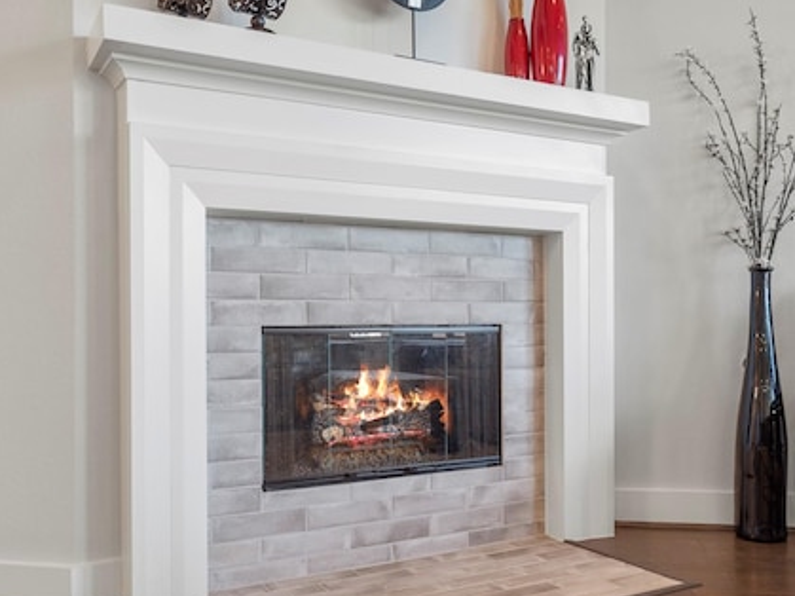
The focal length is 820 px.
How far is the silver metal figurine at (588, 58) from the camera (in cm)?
281.4
